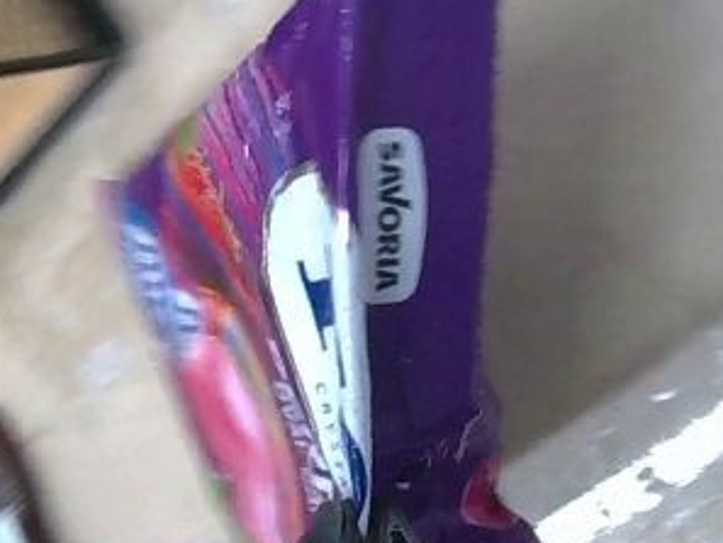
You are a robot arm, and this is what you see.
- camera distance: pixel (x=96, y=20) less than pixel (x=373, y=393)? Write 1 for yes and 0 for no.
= 0
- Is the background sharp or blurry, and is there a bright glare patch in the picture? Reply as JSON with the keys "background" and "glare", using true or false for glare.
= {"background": "blurry", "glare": true}
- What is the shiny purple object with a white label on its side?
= It is a plastic packet, probably of sweets.
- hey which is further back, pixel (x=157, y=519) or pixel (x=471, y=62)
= pixel (x=157, y=519)
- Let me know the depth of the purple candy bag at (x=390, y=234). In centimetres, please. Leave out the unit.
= 12.5
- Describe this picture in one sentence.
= A shiny purple packet with a SAVORIA label and colourful artwork is seen up close against a blurry beige and grey background.
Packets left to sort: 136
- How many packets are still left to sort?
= There are 136 packets left to sort.
